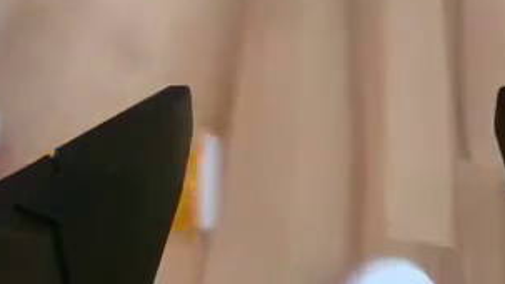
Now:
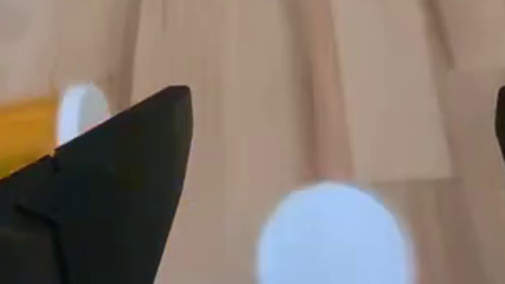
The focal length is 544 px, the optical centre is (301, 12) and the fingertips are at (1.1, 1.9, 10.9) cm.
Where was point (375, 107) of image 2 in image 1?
[406, 184]
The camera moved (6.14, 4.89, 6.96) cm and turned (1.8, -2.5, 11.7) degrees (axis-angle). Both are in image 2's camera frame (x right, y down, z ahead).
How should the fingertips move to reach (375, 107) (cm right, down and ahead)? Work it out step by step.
Match in image 1: (406, 184)
Lens distortion: small
Corrected for the turn = (406, 184) rotated by (-1.8, 2.5, -11.7) degrees = (467, 177)
Shift in x = 467 - 375 = 92 px
Pixels from centre = 467 - 301 = 166 px
Depth = (focal length · move right - pixels from centre · move ahead) / shift = (544 · 6.14 - 166 · 6.96) / 92 = (3340.16 - 1155.36) / 92 = 2184.8 / 92 = 23.7 cm
Right of the camera = (x - centre x) · depth / focal length = (375 - 301) · 23.7 / 544 = 3.2 cm
Down from the camera = (y - centre y) · depth / focal length = (107 - 12) · 23.7 / 544 = 4.1 cm
From the fingertips = (right, down, depth) - fingertips = (3.2, 4.1, 23.7) - (1.1, 1.9, 10.9) = (2.1, 2.2, 12.8) cm
Between the fingers? no
